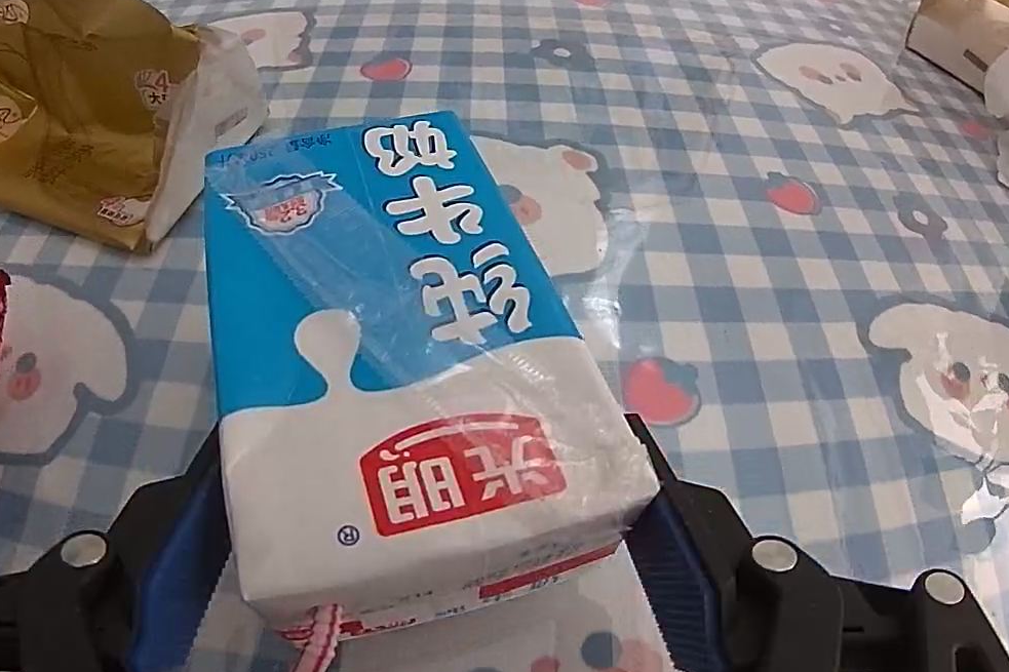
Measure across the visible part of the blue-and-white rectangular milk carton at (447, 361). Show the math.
True size ≈ 6.2 cm
Endpoints: (219, 405), (579, 336)
Apparent size = √((579 − 219)² + (405 − 336)²) = 367 px
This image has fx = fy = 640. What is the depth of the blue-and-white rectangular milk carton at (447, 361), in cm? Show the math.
Depth = focal length × true size ÷ apparent size = 640 × 6.2 ÷ 367 = 10.8 cm
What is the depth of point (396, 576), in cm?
8.2
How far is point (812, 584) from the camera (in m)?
0.063
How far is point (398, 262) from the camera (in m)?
0.119
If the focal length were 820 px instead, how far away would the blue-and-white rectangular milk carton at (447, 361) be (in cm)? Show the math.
Depth = focal length × true size ÷ apparent size = 820 × 6.2 ÷ 367 = 13.9 cm
